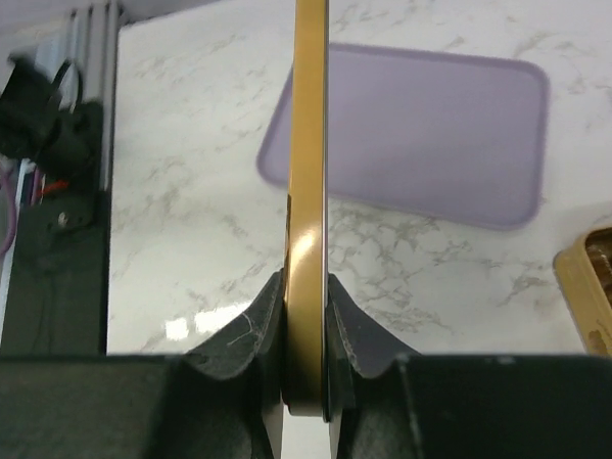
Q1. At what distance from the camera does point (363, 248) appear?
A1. 41.8 centimeters.

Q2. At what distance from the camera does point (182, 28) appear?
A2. 59.8 centimeters.

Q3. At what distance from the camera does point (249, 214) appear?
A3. 45.6 centimeters.

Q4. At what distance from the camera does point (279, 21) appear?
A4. 57.0 centimeters.

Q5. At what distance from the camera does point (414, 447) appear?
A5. 3.3 centimeters.

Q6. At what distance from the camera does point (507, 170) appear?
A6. 42.3 centimeters.

